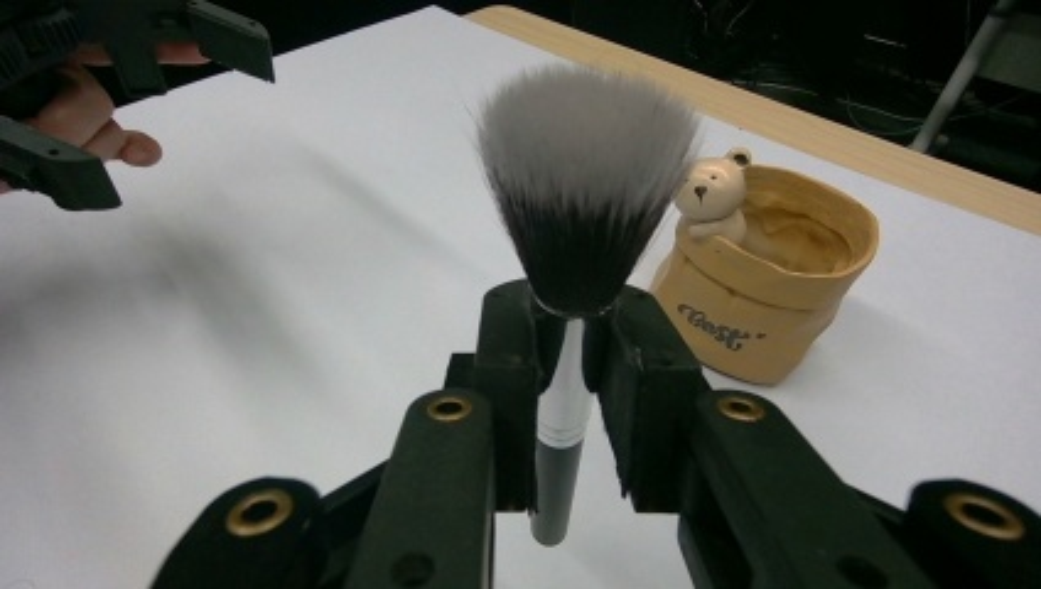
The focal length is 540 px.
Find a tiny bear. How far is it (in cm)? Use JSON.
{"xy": [710, 197], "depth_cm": 20.4}
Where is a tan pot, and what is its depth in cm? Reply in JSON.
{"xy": [750, 295], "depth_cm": 21.6}
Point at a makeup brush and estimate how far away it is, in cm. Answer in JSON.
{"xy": [588, 133], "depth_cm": 6.3}
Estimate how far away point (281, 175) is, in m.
0.388
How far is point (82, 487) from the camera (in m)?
0.231
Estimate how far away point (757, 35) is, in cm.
181.8
